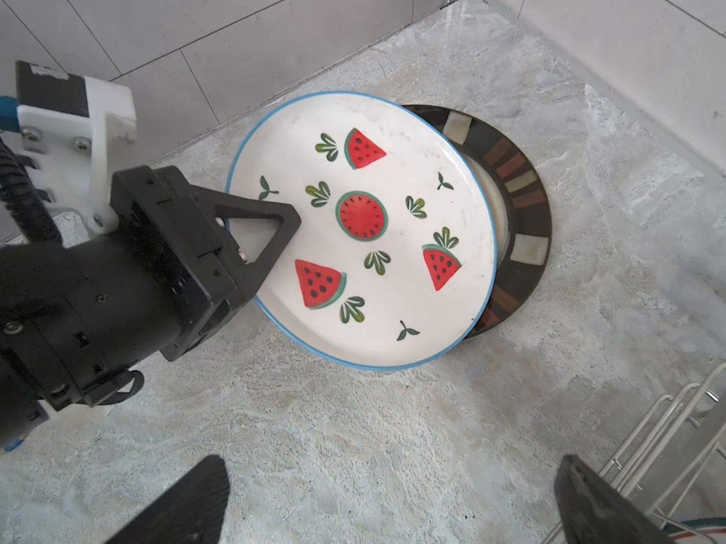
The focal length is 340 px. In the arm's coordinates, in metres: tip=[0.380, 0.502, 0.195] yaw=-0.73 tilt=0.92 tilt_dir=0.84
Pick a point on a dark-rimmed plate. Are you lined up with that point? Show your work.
Dark-rimmed plate: at (523, 208)
Where the gripper would land if it went straight down: (384, 462)
Error right in the image ≈ 0.119 m
Error up in the image ≈ 0.186 m
Image right, in the arm's axes = (cos(yaw), sin(yaw)) = (cos(-0.73), sin(-0.73)) = (0.745, -0.667)
Image up, in the arm's axes = (-sin(yaw), cos(yaw)) = (0.667, 0.745)
Move = error right × image right + error up × image up = 0.119 × (0.745, -0.667) + 0.186 × (0.667, 0.745) = (0.213, 0.059) m
New position = tip + move = (0.380, 0.502) + (0.213, 0.059) = (0.593, 0.561) m
Distance to move = √(0.213² + 0.059²) = 0.221 m
Lined up (within 0.02 m)? 0.221 ≥ 0.02, so no
